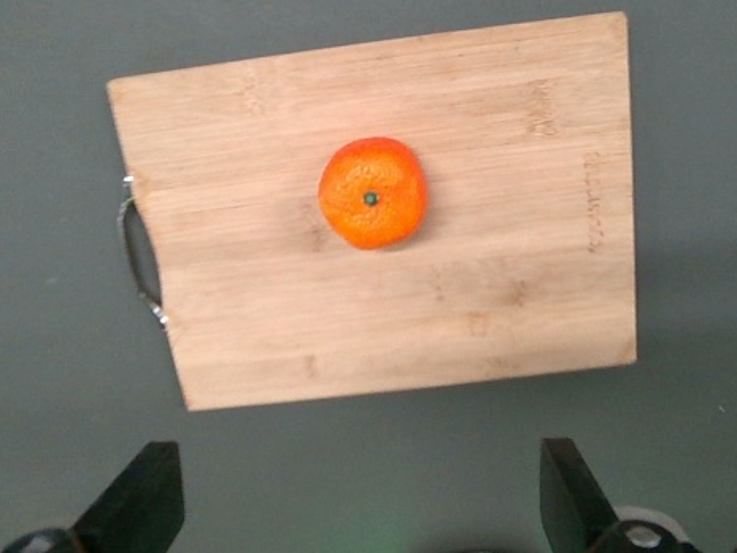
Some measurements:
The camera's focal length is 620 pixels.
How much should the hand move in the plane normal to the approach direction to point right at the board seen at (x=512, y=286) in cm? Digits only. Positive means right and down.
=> [8.6, -1.1]
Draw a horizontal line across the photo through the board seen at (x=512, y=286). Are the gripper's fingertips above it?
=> No
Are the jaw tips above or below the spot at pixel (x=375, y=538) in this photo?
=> Above
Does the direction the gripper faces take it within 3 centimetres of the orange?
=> No
